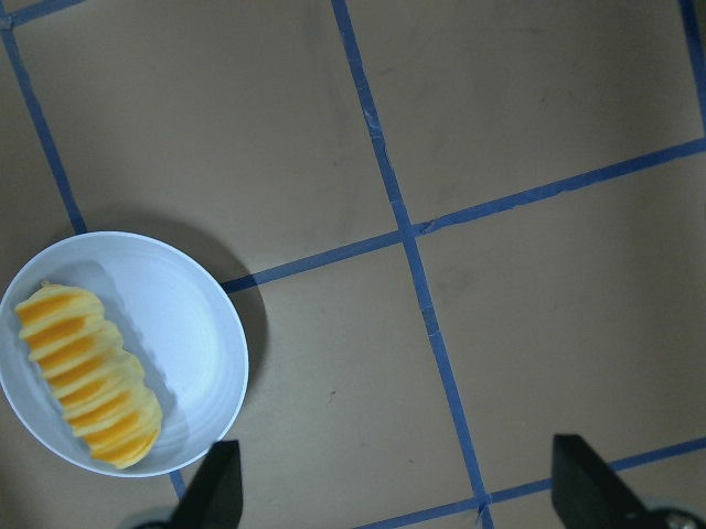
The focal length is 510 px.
* **viewer distance to the spot at x=264, y=163 (millimetres):** 392
* **the spot at x=452, y=356 camera range (millimetres):** 415
* **the spot at x=394, y=411 depth (millimetres):** 425
* **depth reading for the spot at x=427, y=77 (millimetres):** 378
